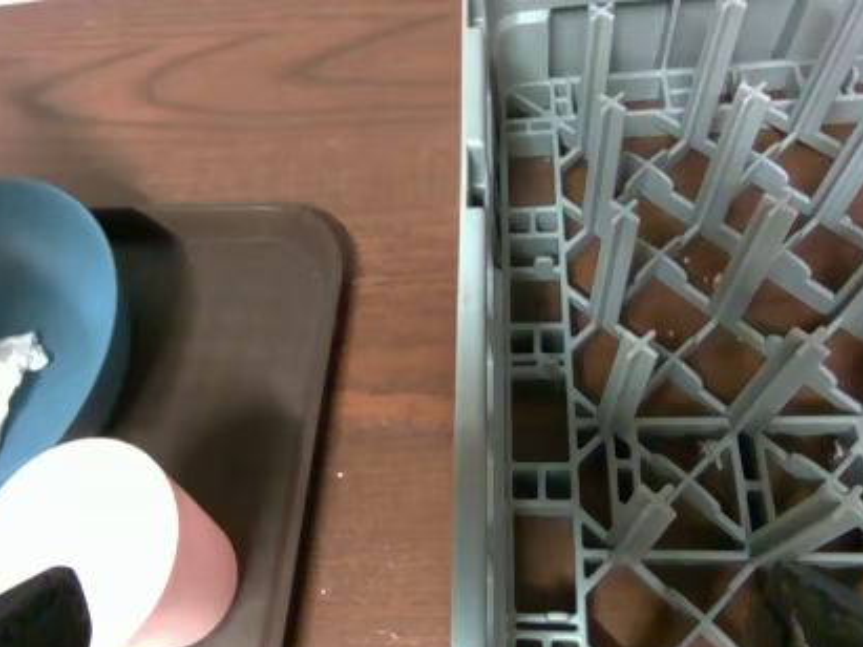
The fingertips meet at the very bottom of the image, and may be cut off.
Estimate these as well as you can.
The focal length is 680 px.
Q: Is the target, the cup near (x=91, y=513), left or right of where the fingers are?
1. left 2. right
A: 1
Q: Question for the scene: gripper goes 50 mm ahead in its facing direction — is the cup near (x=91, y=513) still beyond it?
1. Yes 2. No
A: 1
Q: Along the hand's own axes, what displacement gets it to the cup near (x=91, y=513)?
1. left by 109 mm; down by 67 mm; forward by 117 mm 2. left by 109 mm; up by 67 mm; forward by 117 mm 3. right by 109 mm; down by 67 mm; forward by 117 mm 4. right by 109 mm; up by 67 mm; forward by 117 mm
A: 1
